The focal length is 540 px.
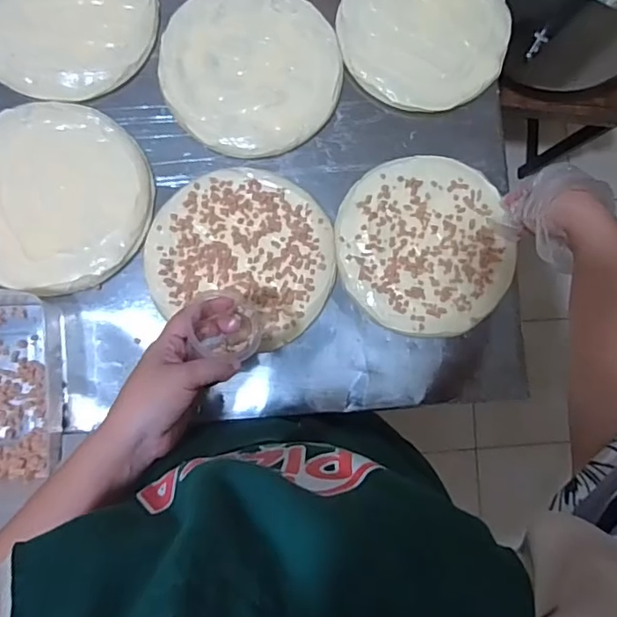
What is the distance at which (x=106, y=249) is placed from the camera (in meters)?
0.578

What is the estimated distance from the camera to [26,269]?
0.567 metres

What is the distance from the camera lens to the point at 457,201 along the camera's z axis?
1.928 ft

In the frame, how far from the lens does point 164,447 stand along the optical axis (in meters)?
0.421

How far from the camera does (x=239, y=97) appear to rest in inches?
23.22

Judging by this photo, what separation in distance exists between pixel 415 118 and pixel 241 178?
0.713 feet

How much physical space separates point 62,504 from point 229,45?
482mm

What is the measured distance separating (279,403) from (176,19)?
0.443 meters

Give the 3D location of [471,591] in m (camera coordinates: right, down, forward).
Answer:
(0.073, 0.123, 0.246)

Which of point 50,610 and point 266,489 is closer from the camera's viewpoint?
point 50,610

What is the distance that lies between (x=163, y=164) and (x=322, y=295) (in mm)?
236

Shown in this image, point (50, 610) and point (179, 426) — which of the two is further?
point (179, 426)

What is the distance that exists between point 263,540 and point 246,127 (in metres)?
0.453

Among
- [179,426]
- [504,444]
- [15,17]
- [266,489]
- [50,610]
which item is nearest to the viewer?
[50,610]

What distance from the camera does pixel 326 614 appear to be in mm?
244

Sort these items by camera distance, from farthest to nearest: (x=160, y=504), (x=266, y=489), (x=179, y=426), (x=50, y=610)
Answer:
1. (x=179, y=426)
2. (x=160, y=504)
3. (x=266, y=489)
4. (x=50, y=610)

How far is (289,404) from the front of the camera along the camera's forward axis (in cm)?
59.3

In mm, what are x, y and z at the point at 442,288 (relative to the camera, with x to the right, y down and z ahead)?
(149, -24, 588)

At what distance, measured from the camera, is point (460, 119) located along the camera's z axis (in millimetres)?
607

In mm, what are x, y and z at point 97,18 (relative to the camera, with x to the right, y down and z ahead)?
(-234, -326, 587)

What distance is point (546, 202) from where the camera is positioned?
46.5 cm

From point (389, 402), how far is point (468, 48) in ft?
1.334
